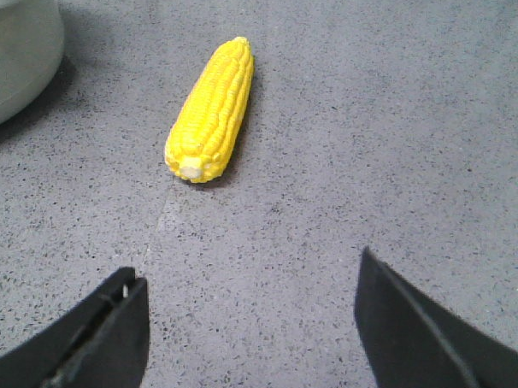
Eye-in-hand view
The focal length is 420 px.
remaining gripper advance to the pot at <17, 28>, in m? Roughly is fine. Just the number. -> 0.25
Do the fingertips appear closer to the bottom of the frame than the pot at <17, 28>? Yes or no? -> yes
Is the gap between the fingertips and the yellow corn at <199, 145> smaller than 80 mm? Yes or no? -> no
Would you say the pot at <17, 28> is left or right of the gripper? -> left
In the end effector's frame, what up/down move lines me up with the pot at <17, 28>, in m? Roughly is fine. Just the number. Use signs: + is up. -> 0.06
